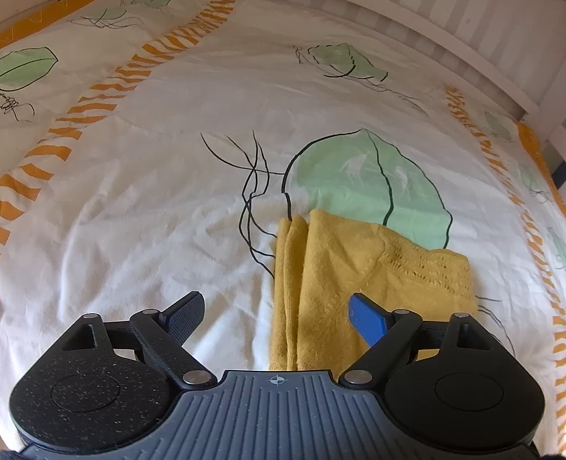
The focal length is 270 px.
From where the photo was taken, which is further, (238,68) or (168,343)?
(238,68)

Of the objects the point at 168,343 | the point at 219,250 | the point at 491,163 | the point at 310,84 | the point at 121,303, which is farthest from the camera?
the point at 491,163

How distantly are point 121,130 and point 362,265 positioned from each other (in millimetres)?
303

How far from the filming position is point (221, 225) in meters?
0.232

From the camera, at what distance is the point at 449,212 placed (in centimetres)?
33.0

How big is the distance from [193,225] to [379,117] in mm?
385

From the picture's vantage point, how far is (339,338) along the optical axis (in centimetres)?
19.6

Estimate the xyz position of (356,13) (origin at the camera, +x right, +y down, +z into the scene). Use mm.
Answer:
(255, -740, 687)

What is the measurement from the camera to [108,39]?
1.131ft

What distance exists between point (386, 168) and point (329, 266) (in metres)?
0.193

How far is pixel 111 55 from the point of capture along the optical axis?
1.168ft

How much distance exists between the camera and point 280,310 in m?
0.195

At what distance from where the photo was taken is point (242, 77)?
405 millimetres

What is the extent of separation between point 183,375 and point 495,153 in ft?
2.743

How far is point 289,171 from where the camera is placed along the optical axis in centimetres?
30.3

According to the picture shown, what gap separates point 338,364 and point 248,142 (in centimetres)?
25.6

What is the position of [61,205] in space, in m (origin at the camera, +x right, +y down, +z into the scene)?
(-0.206, -0.024, 0.191)

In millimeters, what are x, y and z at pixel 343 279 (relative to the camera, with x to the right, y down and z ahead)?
(52, 43, 231)

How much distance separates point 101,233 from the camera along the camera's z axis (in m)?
0.192

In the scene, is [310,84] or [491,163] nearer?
[310,84]

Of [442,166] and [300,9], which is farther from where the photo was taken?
[300,9]

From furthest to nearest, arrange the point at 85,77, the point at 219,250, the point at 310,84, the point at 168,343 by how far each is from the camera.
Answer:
the point at 310,84
the point at 85,77
the point at 219,250
the point at 168,343

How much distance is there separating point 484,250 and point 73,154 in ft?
1.733
